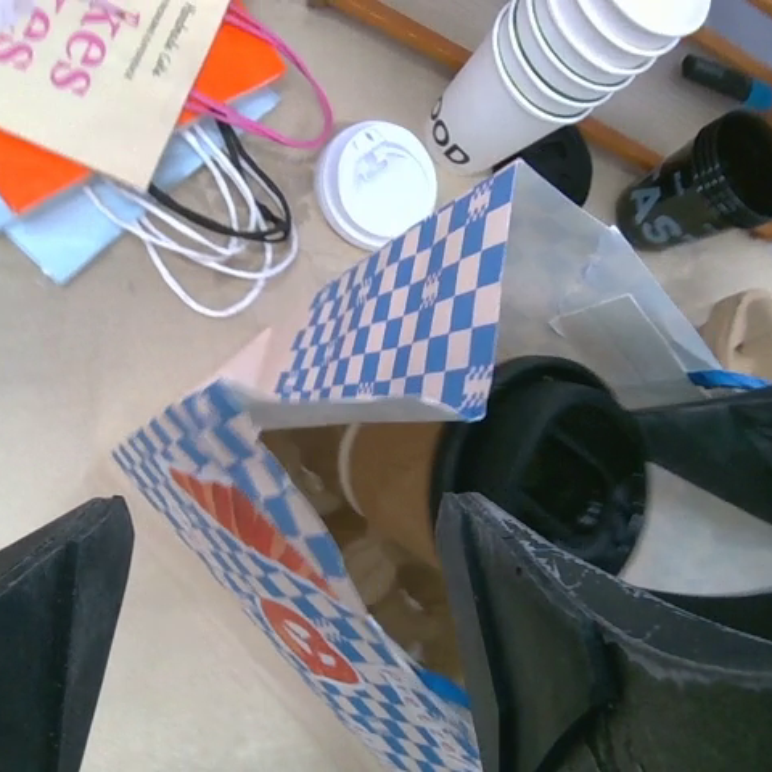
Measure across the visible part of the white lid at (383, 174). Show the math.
Real size: about 8.9 cm
Edge pixels: (323, 212), (426, 149)
Apparent size = sqrt((426 - 323)^2 + (212 - 149)^2) = 121 px
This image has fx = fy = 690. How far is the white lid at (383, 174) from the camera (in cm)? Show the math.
Depth = focal length * real size / apparent size = 690 * 8.9 / 121 = 50.8 cm
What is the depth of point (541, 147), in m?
0.548
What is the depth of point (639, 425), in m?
0.233
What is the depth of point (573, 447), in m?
0.220
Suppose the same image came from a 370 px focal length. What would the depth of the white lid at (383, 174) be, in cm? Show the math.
Depth = focal length * real size / apparent size = 370 * 8.9 / 121 = 27.2 cm
